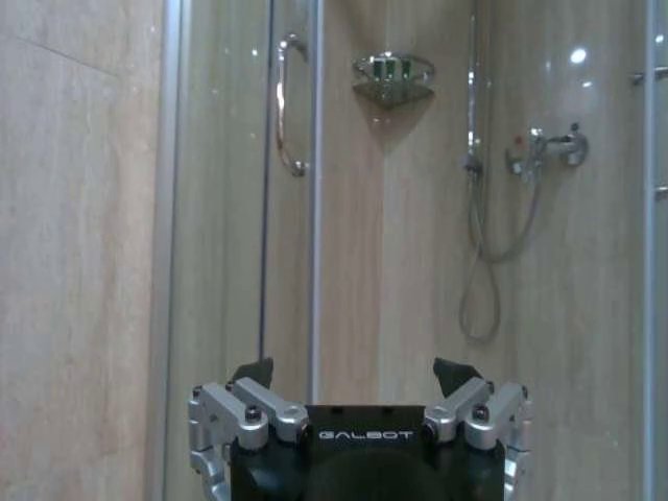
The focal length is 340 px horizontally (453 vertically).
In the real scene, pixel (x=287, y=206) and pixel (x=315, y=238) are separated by 53.8 cm, point to point.
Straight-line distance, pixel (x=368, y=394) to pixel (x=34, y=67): 114.3 cm.
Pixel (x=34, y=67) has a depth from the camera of 60.7 cm.
